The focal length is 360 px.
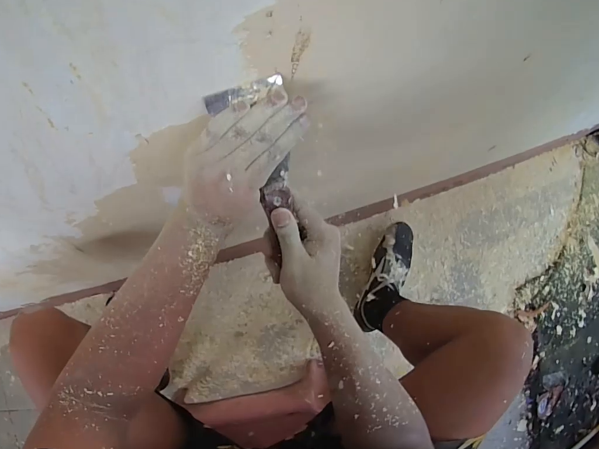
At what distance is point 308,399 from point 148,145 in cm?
48.4

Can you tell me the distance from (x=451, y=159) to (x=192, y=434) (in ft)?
2.10

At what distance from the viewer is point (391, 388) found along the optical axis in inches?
13.27

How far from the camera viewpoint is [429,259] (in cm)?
84.3

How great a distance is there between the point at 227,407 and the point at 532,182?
3.281 ft

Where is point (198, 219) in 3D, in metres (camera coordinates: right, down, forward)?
(-0.088, -0.004, 0.306)

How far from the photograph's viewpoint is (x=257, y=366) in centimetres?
77.3

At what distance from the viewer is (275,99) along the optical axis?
26.3cm

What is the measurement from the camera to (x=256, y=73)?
0.823 feet

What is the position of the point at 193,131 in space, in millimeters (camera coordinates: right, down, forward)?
(-88, -81, 291)

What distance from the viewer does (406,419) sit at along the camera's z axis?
1.062ft

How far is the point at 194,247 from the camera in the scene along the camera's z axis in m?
0.30

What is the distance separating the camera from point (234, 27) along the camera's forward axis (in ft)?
0.65

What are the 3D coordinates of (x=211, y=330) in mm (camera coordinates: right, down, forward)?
(-196, 248, 790)

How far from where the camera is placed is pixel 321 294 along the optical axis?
321 millimetres

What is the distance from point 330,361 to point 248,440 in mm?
311

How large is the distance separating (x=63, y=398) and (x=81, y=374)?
2.7 centimetres
